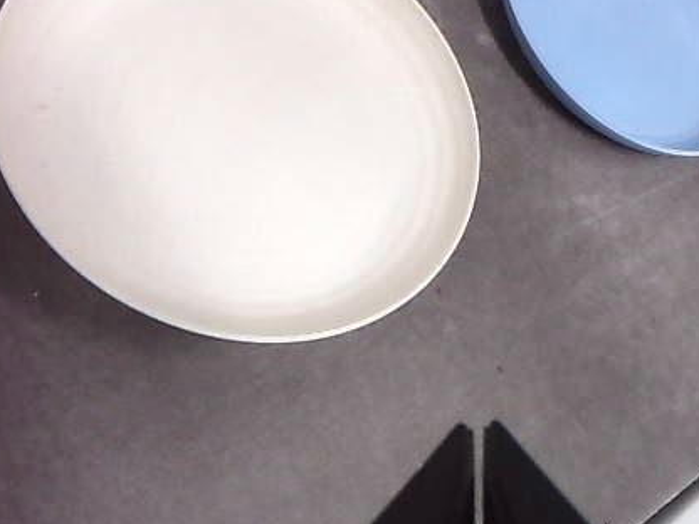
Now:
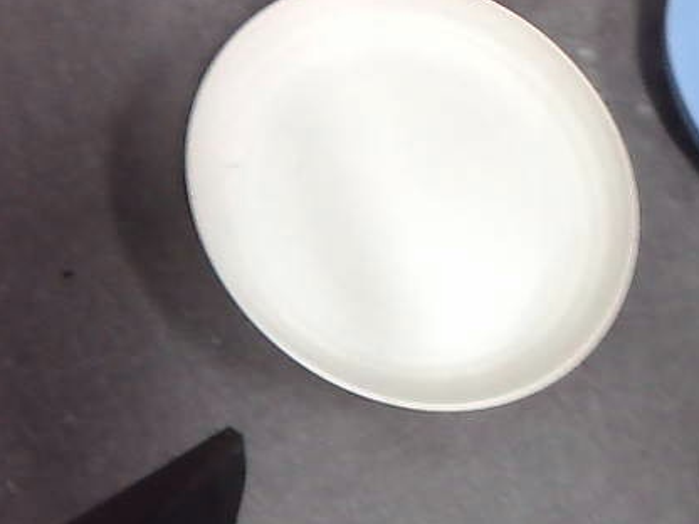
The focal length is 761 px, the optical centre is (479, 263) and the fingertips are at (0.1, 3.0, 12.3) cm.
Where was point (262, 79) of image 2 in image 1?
[67, 14]
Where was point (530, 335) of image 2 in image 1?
[378, 264]
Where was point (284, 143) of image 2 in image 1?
[99, 82]
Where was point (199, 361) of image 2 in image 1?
[18, 316]
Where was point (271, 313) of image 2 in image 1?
[96, 258]
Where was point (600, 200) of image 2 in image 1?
[443, 129]
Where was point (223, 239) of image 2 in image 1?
[35, 185]
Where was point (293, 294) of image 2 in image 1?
[119, 238]
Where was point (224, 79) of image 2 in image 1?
[21, 15]
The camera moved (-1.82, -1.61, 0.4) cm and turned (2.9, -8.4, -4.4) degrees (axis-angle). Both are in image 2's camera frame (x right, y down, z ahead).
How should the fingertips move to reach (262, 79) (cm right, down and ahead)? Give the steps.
Same point in image 1: (67, 14)
Lens distortion: small
Without the rotation = (67, 14) rotated by (-2.9, 8.4, 4.4) degrees = (223, 46)
Shift in x = 223 − 262 = -39 px
Pixels from centre = 223 − 479 = -256 px
Depth = (focal length × move right − pixels from centre × move ahead) / shift = (761 × (-1.82) − (-256) × 0.4) / (-39) = (-1385.02 − (-102.4)) / (-39) = -1282.62 / (-39) = 32.9 cm
Right of the camera = (x − centre x) × depth / focal length = (262 − 479) × 32.9 / 761 = -9.4 cm
Down from the camera = (y − centre y) × depth / focal length = (79 − 263) × 32.9 / 761 = -8.0 cm
Offset = (right, down, depth) − fingertips = (-9.4, -8.0, 32.9) − (0.1, 3.0, 12.3) = (-9.5, -11.0, 20.6) cm
Is that point where the fingertips would close? no
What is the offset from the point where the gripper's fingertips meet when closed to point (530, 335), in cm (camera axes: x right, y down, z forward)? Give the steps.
Same point in image 1: (378, 264)
Lens distortion: small
Without the rotation = (378, 264) rotated by (-2.9, 8.4, 4.4) degrees = (489, 299)
Shift in x = 489 − 530 = -41 px
Pixels from centre = 489 − 479 = 10 px
Depth = (focal length × move right − pixels from centre × move ahead) / shift = (761 × (-1.82) − 10 × 0.4) / (-41) = (-1385.02 − 4) / (-41) = -1389.02 / (-41) = 33.9 cm
Right of the camera = (x − centre x) × depth / focal length = (530 − 479) × 33.9 / 761 = 2.3 cm
Down from the camera = (y − centre y) × depth / focal length = (335 − 263) × 33.9 / 761 = 3.2 cm
Offset = (right, down, depth) − fingertips = (2.3, 3.2, 33.9) − (0.1, 3.0, 12.3) = (2.2, 0.2, 21.6) cm
Is that point where the fingertips would close? no
